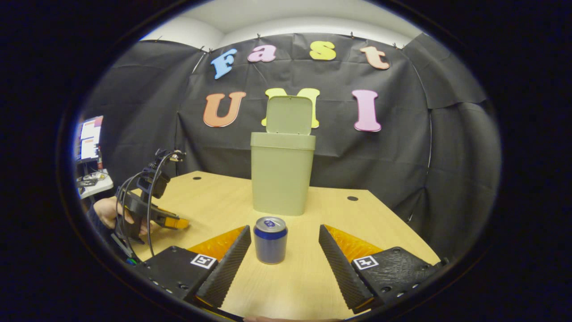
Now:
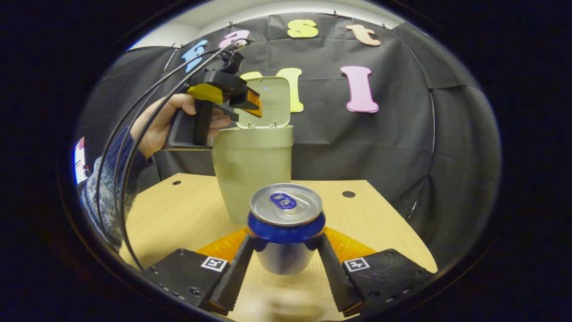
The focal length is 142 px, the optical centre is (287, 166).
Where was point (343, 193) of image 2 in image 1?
[348, 197]
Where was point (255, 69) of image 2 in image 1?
[280, 85]
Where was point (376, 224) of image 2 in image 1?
[375, 220]
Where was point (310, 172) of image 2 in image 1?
[319, 180]
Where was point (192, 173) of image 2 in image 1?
[211, 172]
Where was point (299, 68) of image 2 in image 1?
[318, 89]
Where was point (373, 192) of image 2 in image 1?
[375, 199]
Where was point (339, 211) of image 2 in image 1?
[345, 212]
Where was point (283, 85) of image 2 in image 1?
[306, 104]
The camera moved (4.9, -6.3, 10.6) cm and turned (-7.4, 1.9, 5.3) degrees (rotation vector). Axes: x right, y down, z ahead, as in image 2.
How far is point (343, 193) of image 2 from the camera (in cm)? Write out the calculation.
In image 1: (348, 197)
Lens distortion: too large to triangulate
Depth by eye ≈ 54.2 cm
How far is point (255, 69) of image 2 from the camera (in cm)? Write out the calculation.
In image 1: (280, 85)
Lens distortion: too large to triangulate
Depth by eye ≈ 59.4 cm
